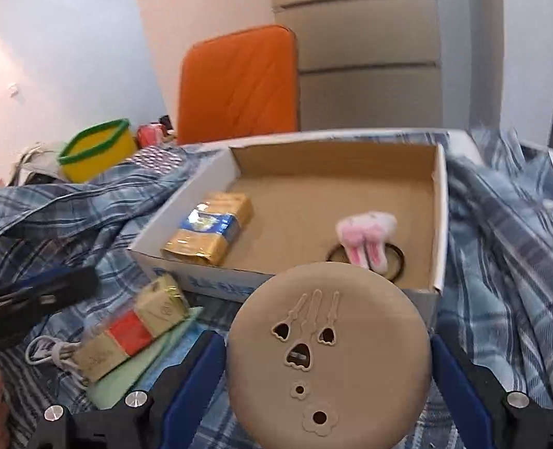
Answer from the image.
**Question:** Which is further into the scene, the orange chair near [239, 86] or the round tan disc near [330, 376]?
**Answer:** The orange chair.

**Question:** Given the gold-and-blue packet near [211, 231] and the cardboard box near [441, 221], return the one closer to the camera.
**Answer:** The cardboard box.

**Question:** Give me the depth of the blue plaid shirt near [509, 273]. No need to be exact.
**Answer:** Around 17 cm.

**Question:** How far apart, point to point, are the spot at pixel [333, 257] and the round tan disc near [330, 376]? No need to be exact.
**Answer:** Around 14 cm.

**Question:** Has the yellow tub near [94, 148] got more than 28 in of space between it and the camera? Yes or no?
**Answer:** No.

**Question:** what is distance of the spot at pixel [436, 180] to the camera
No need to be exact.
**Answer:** Around 26 cm.

